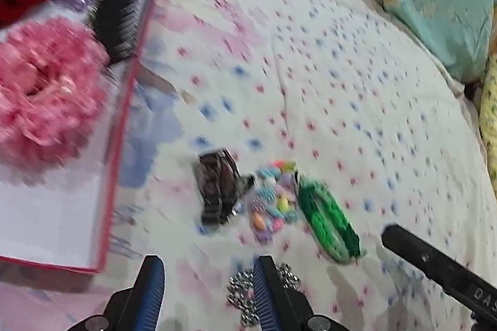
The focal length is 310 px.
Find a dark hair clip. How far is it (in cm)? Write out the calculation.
Position in the image: (219, 189)
Edges: (220, 149), (230, 217)
Span in pixels = √((230 - 220)² + (217 - 149)²) = 69 px
True span ≈ 4.6 cm
Distance from the camera = focal length · true span / span in pixels = 310 · 4.6 / 69 = 20.7 cm
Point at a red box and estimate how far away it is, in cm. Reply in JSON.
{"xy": [117, 136], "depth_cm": 17.2}
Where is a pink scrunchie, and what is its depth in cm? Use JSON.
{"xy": [39, 95], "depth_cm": 14.4}
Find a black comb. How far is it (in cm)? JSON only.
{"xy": [122, 17], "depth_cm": 20.4}
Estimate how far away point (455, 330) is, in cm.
24.8
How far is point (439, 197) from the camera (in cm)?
33.2
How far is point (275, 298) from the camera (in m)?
0.092
